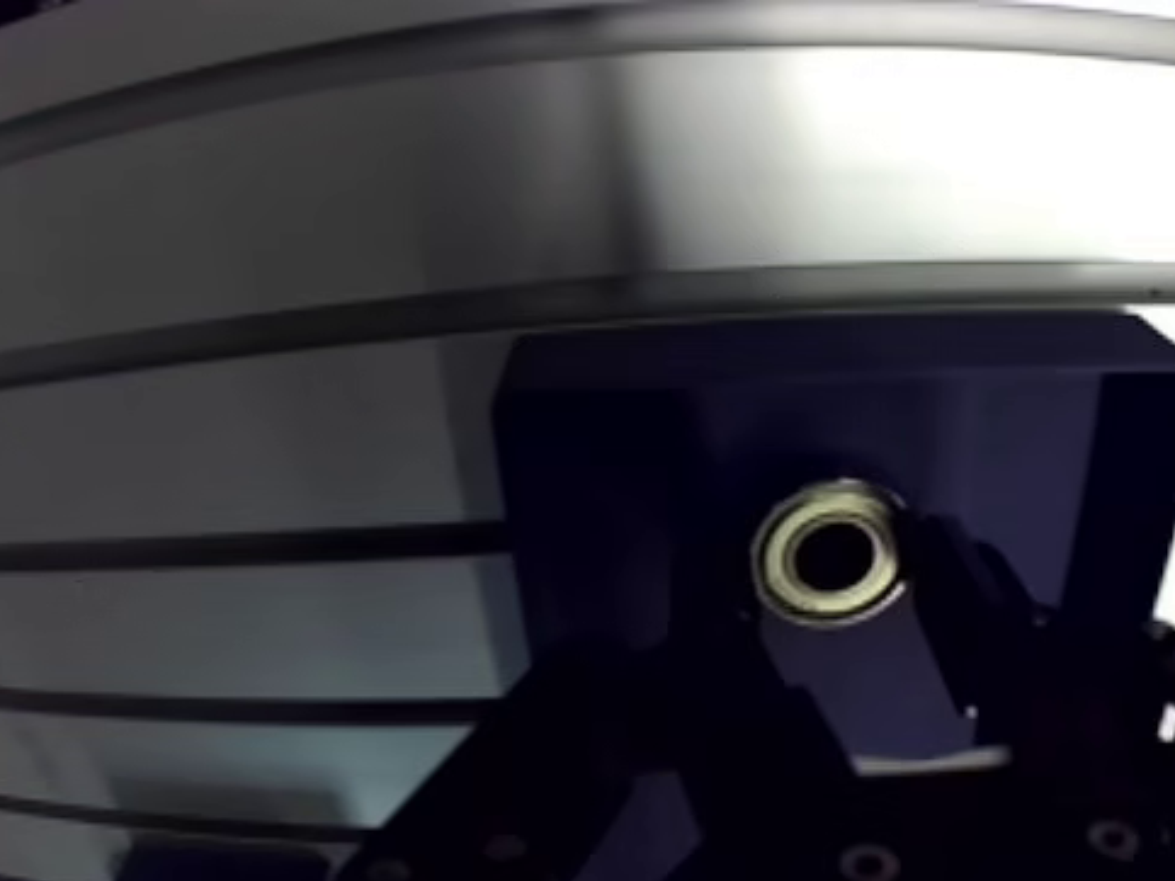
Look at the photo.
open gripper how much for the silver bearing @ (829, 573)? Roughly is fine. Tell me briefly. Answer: I'd say 3 cm.
